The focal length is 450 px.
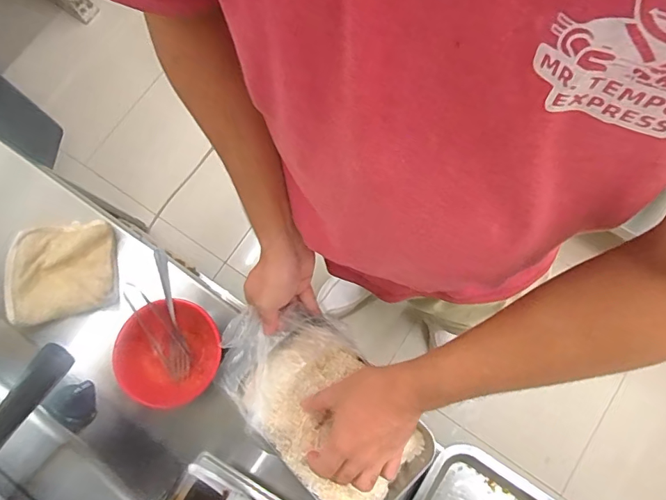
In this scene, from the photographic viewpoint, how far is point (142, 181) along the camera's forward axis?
5.227 ft

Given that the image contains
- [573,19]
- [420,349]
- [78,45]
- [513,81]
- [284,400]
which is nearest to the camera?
[573,19]

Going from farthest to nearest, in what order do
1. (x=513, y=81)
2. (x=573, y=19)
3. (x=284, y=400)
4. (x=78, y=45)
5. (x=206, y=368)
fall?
1. (x=78, y=45)
2. (x=206, y=368)
3. (x=284, y=400)
4. (x=513, y=81)
5. (x=573, y=19)

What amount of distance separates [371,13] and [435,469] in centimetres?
52.8

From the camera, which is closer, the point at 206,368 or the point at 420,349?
the point at 206,368

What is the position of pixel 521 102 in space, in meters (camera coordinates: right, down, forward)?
(0.084, -0.065, 0.200)

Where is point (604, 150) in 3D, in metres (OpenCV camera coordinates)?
(0.126, -0.046, 0.208)

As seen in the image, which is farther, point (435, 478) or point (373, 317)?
point (373, 317)

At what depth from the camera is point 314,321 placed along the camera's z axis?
0.567 m

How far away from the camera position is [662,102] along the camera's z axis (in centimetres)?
16.6

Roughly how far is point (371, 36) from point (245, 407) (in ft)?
1.502

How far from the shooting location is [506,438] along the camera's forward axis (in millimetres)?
1309

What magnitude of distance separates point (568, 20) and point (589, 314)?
0.693ft

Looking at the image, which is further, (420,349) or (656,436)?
(656,436)

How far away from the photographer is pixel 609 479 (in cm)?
178.3

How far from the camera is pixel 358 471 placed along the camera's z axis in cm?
45.6

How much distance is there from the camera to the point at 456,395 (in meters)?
0.399

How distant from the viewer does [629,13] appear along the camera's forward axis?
14.5cm

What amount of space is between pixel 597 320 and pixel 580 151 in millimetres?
141

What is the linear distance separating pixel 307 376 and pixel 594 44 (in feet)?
1.486

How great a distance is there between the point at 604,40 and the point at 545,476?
138.0 cm

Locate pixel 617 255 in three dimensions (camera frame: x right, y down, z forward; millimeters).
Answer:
(200, 4, 315)

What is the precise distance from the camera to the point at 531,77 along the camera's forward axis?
18.8 cm
